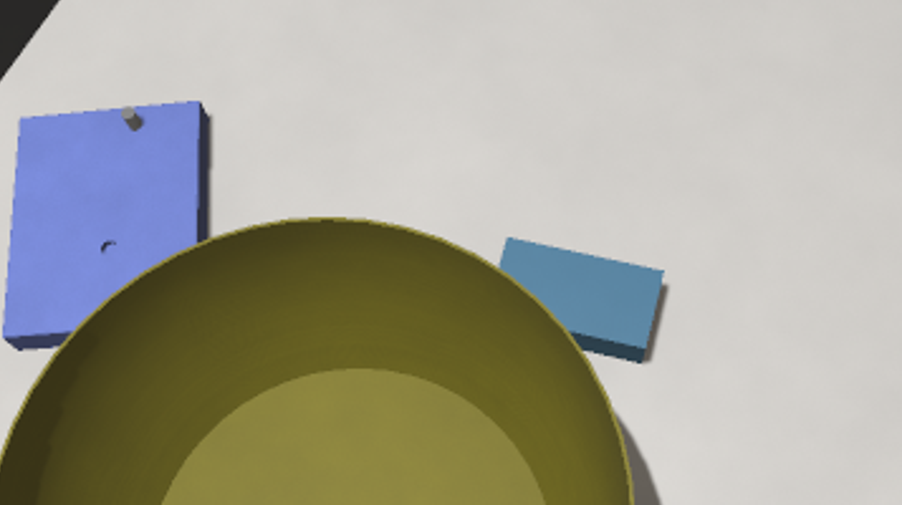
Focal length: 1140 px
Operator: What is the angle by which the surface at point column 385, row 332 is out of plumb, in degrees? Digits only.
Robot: 21
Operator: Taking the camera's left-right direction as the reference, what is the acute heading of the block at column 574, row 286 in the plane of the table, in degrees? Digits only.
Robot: 16
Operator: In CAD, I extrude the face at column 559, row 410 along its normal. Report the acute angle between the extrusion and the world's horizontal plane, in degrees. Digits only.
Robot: 15
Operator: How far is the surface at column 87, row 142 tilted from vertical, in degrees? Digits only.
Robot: 90
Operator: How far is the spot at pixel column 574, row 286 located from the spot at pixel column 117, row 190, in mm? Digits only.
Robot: 196
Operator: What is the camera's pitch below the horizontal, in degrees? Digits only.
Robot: 64
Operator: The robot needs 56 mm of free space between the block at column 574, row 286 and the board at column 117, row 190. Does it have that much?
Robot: yes
